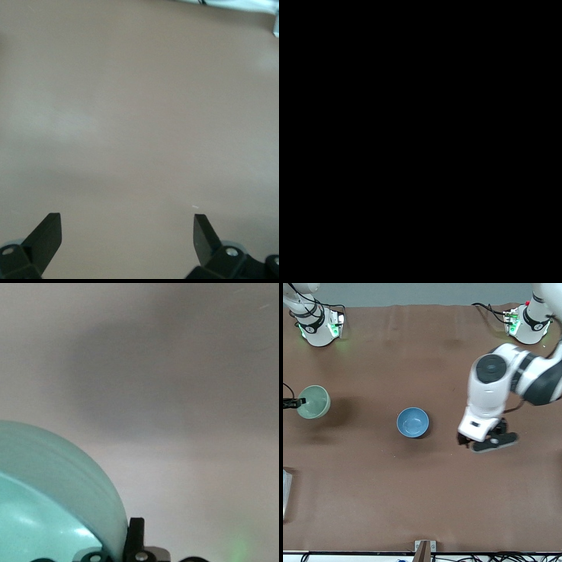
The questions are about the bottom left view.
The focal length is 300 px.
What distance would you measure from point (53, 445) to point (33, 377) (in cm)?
23.6

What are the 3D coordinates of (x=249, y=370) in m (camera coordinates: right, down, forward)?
(0.090, -0.043, 0.239)

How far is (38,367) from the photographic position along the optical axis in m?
0.324

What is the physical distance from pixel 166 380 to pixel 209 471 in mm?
126

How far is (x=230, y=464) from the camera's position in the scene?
0.318m

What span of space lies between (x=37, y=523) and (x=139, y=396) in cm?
15.6

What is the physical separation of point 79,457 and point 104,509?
0.026 metres

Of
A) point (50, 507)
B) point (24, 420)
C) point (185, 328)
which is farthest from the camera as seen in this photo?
point (24, 420)

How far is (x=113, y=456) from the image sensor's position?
1.248 feet

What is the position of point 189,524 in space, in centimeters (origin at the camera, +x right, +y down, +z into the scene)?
(7.2, 14.7, 42.1)

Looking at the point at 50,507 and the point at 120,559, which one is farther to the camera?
the point at 50,507

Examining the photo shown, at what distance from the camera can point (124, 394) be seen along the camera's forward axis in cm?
30.6

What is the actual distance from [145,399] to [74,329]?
0.095 m

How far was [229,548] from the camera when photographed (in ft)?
1.394

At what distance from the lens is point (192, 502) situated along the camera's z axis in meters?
0.386

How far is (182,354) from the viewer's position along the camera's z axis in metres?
0.251

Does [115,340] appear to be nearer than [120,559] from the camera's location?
No

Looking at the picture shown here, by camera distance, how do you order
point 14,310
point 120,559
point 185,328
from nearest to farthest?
point 120,559
point 185,328
point 14,310

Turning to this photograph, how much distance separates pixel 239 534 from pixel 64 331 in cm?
33.7

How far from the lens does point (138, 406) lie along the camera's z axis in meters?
0.310

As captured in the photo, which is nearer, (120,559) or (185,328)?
(120,559)

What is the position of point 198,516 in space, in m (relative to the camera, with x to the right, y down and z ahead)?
(0.080, 0.130, 0.403)

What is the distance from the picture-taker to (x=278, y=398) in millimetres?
247
